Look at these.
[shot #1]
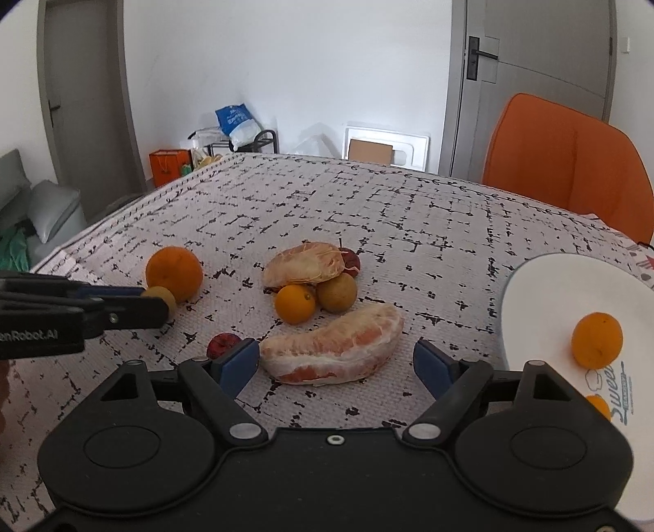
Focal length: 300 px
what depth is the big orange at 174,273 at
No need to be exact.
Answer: 18 cm.
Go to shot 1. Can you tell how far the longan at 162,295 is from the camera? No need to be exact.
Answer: 17 cm.
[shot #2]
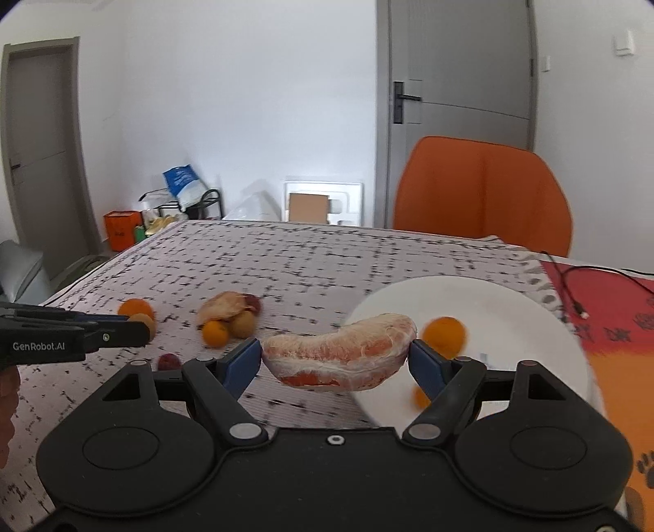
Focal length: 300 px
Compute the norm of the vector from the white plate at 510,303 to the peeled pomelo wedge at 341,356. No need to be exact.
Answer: 22 cm.
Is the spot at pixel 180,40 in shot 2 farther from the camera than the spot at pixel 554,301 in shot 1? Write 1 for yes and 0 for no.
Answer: 1
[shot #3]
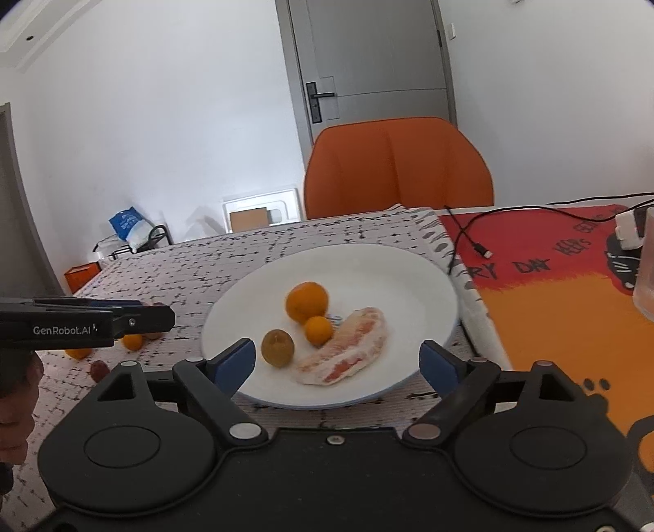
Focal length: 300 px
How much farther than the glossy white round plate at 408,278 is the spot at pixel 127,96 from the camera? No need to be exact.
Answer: 112 cm.
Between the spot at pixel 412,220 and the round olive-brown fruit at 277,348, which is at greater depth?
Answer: The spot at pixel 412,220.
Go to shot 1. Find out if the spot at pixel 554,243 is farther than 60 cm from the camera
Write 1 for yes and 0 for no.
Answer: 0
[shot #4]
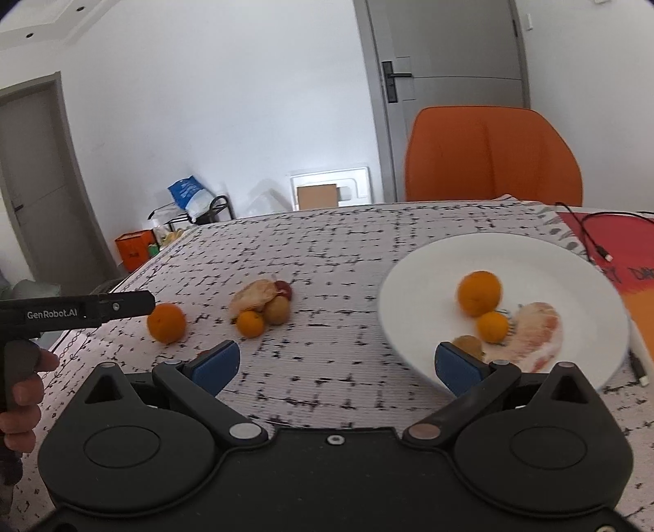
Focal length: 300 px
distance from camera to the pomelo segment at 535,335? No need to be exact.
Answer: 18 cm.
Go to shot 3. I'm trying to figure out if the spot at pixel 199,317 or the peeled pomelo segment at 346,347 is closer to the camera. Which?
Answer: The peeled pomelo segment at 346,347.
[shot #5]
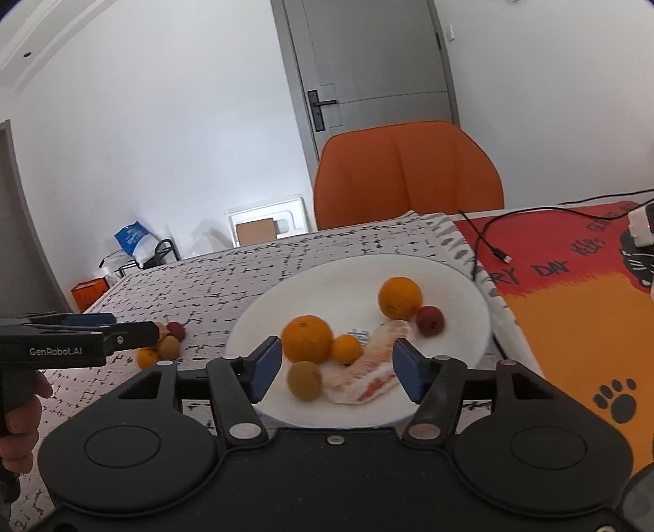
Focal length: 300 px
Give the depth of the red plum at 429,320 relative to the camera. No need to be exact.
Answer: 23 cm.
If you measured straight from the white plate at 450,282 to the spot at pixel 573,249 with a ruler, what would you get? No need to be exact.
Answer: 23 cm.
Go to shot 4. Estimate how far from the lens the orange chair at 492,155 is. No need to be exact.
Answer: 66 cm.
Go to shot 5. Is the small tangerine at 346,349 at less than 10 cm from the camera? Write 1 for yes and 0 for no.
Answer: 0
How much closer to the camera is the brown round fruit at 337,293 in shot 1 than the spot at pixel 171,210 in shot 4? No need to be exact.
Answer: 167 cm.
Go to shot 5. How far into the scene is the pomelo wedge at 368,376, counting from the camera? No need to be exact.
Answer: 19 cm.
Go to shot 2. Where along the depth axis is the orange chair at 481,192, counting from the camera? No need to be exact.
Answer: 69 cm.
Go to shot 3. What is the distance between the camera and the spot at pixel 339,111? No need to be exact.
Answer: 149 cm.
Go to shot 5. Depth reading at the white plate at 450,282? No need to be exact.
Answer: 25 cm.
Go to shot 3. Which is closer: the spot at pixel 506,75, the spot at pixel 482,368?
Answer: The spot at pixel 482,368.
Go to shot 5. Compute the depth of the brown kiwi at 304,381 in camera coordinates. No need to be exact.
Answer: 20 cm.
